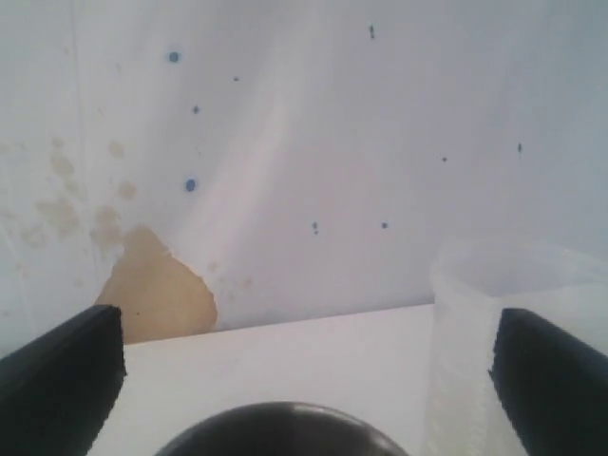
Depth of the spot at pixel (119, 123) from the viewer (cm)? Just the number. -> 36.8
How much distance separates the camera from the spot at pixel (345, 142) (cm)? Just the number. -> 42.7
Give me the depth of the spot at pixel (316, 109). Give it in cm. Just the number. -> 41.1
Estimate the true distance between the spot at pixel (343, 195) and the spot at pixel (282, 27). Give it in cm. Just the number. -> 15.7
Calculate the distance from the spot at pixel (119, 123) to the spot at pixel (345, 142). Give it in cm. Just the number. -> 19.2
